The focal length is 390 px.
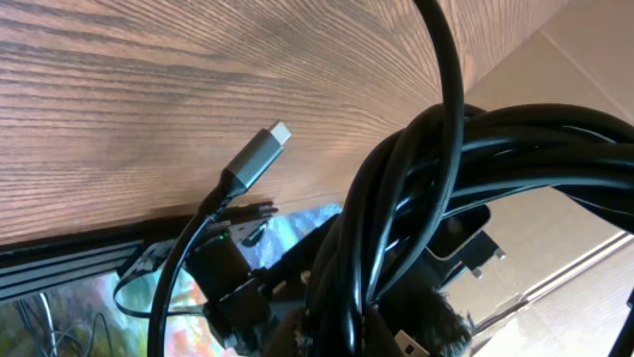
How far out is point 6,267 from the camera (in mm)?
286

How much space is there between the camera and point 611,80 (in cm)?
74.9

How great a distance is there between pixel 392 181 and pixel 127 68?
0.674 ft

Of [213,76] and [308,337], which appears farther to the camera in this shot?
[213,76]

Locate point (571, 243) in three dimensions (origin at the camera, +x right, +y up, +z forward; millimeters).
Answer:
(543, -140, 792)

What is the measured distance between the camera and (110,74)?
228mm

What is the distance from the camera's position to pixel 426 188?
0.281ft

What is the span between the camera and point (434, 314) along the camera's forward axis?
0.198 m

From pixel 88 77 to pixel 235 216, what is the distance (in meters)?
0.318

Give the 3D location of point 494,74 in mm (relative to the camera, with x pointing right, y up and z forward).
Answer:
(397, 232, 851)

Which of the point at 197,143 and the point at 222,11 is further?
the point at 197,143

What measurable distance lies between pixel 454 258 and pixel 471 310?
2.517 ft

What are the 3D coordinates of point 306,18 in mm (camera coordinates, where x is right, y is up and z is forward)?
(-8, 120, 296)

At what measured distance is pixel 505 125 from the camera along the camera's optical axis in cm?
8.4

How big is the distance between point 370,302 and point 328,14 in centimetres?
27.3

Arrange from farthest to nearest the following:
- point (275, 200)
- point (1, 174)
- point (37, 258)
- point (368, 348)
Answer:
point (275, 200), point (37, 258), point (1, 174), point (368, 348)

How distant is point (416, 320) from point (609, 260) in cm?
79.7

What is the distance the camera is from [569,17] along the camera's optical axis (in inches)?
30.74

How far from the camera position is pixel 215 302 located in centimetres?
42.4

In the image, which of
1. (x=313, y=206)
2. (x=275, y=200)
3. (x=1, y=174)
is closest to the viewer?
(x=1, y=174)

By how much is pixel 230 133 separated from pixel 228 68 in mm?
89

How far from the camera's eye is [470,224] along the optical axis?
21.8 centimetres

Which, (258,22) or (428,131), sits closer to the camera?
(428,131)
